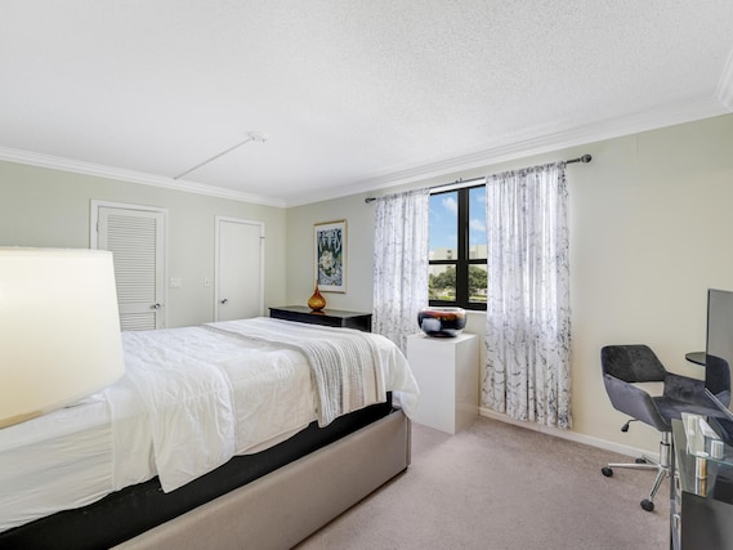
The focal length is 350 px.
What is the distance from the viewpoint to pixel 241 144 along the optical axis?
10.7 feet

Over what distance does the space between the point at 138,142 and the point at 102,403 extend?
2.72 m

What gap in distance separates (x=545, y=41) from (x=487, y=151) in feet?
5.03

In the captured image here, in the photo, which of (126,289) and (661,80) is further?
(126,289)

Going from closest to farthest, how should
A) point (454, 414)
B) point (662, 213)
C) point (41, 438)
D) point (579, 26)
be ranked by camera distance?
point (41, 438) → point (579, 26) → point (662, 213) → point (454, 414)

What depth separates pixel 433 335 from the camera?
11.2 ft

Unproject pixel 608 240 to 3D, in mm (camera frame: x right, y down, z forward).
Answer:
(1970, -283, 2798)

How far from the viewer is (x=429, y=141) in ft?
10.4

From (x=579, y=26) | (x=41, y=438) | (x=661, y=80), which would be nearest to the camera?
(x=41, y=438)

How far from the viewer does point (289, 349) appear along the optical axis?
6.84 ft

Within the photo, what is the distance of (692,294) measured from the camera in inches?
96.7

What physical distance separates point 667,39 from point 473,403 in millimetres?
2999

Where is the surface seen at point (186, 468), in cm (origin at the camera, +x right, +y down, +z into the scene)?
(-71, 77, 139)

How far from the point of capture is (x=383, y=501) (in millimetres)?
2143

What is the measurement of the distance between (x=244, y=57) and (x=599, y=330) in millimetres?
3218

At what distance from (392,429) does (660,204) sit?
2.58 metres

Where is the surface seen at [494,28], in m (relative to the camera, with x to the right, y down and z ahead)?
(0.64, -1.23, 1.73)

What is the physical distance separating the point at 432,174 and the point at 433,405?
7.97 feet

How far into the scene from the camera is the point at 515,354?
3174 millimetres

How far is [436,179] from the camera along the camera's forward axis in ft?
12.8

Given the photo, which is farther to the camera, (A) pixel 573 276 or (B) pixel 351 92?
(A) pixel 573 276

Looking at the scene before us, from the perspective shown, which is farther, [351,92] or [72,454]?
[351,92]

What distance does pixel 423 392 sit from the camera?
3.32 metres
